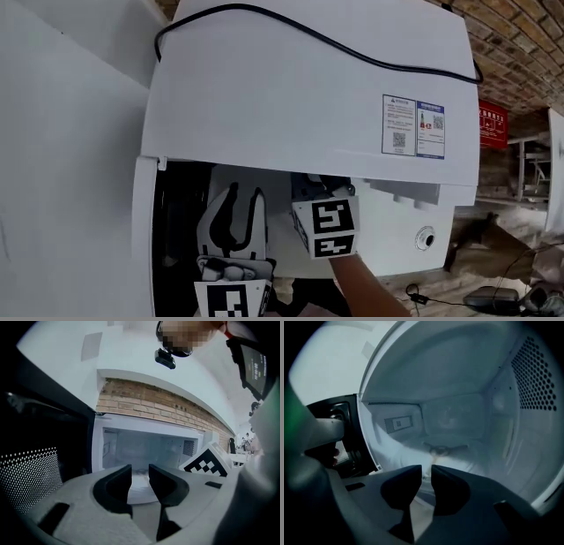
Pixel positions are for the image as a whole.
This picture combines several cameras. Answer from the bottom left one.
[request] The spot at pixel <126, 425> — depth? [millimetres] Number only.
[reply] 131
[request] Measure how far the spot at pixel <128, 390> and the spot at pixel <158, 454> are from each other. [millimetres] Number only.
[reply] 565
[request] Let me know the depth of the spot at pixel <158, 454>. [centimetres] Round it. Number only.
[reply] 43
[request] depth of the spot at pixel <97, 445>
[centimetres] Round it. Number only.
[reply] 12
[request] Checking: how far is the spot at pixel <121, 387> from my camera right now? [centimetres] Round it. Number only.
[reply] 49
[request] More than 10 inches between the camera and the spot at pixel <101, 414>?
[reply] no
